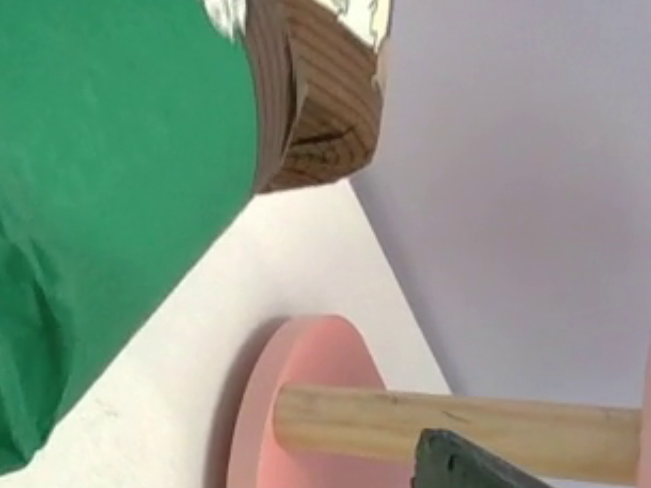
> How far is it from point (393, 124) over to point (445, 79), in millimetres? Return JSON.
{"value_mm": 49}
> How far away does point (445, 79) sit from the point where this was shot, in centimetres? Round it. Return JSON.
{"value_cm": 52}
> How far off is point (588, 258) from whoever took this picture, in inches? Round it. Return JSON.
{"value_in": 25}
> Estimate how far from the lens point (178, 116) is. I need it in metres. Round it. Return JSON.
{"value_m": 0.20}
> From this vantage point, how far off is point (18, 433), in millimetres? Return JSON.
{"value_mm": 175}
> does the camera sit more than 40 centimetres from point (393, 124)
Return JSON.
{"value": true}
